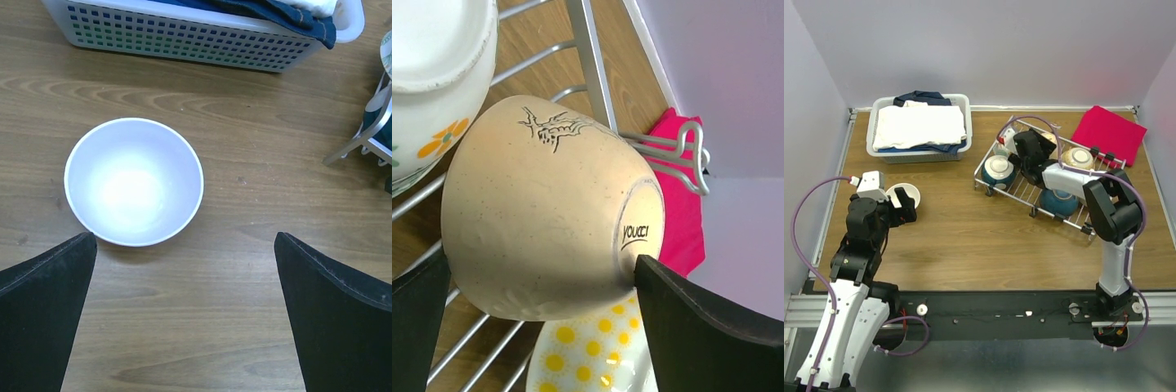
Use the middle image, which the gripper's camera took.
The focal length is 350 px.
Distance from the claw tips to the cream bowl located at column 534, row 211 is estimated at 2.9 centimeters.
